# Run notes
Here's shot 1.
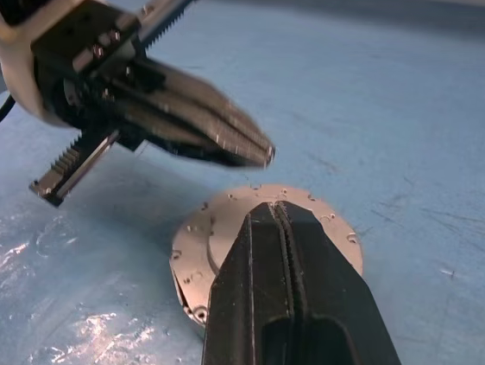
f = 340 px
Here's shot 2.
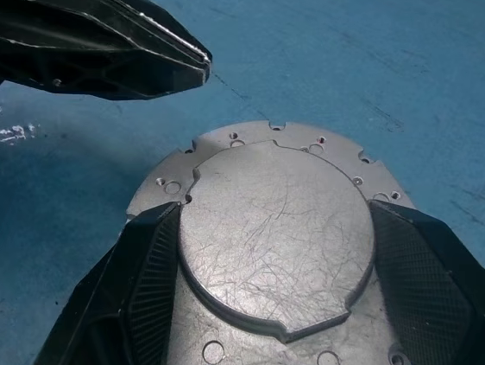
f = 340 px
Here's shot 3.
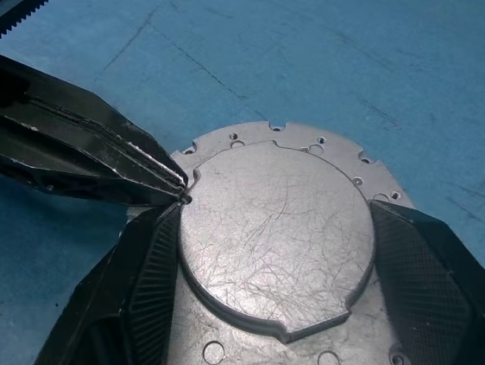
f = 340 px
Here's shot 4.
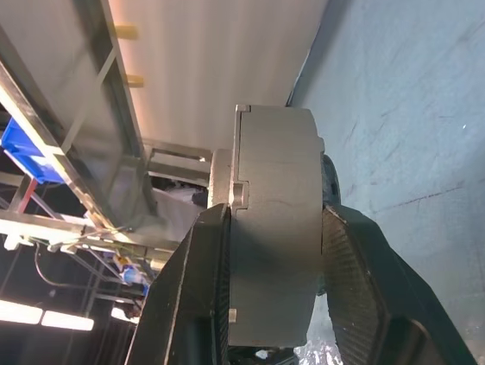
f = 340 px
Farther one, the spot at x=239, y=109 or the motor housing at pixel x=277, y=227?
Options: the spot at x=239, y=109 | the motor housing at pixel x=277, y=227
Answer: the spot at x=239, y=109
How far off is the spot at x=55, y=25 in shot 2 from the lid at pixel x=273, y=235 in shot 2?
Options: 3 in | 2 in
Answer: 3 in
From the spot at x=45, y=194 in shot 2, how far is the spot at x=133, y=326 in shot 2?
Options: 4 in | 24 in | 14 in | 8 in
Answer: 4 in
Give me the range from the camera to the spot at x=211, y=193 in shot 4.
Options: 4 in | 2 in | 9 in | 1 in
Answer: 4 in
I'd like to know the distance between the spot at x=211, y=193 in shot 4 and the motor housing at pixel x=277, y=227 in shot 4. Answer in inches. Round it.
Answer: 1 in.
